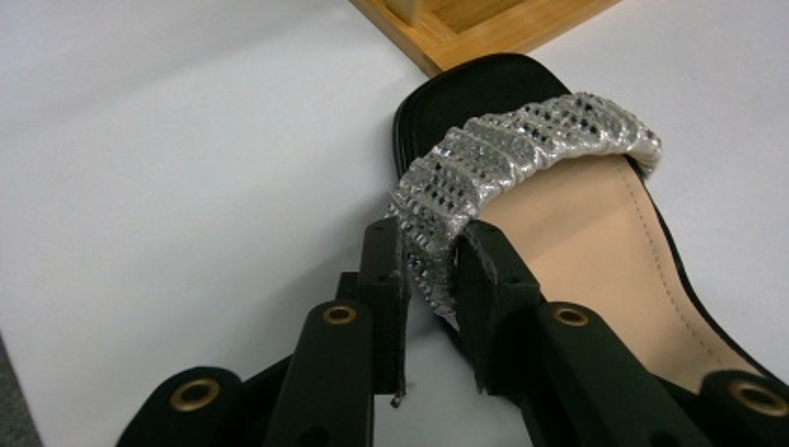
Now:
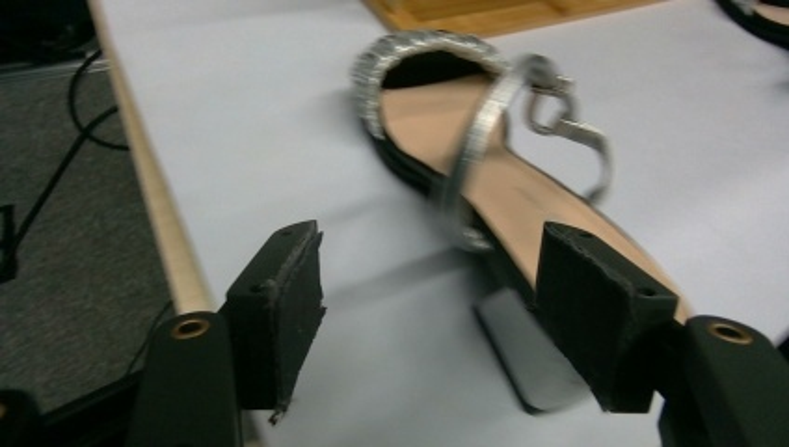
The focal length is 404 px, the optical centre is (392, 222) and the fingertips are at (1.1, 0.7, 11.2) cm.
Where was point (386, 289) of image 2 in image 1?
out of view
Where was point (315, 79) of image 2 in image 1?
[308, 196]
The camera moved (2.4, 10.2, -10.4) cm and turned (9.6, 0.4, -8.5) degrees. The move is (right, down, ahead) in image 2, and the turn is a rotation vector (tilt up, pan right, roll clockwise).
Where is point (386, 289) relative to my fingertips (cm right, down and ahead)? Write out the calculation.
Same point in image 1: out of view, so can't triangulate
Estimated depth ≈ 18.3 cm
Right of the camera = (x - centre x) × depth / focal length = (386 - 392) × 18.3 / 404 = -0.3 cm
Down from the camera = (y - centre y) × depth / focal length = (289 - 222) × 18.3 / 404 = 3.0 cm
Offset = (right, down, depth) - fingertips = (-0.3, 3.0, 18.3) - (1.1, 0.7, 11.2) = (-1.4, 2.3, 7.1) cm
Between the fingers? no
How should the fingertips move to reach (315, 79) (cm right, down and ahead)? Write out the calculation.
Same point in image 1: (308, 196)
Lens distortion: small
Without the rotation = (308, 196) rotated by (-9.6, -0.4, 8.5) degrees = (305, 251)
Parallax in y = 251 - 79 = 172 px
Pixels from centre = 251 - 222 = 29 px
Depth = (focal length × move down - pixels from centre × move ahead) / parallax = (404 × 10.2 - 29 × (-10.4)) / 172 = (4120.8 - (-301.6)) / 172 = 4422.4 / 172 = 25.7 cm
Right of the camera = (x - centre x) × depth / focal length = (315 - 392) × 25.7 / 404 = -4.9 cm
Down from the camera = (y - centre y) × depth / focal length = (79 - 222) × 25.7 / 404 = -9.1 cm
Offset = (right, down, depth) - fingertips = (-4.9, -9.1, 25.7) - (1.1, 0.7, 11.2) = (-6.0, -9.8, 14.5) cm
Between the fingers? no
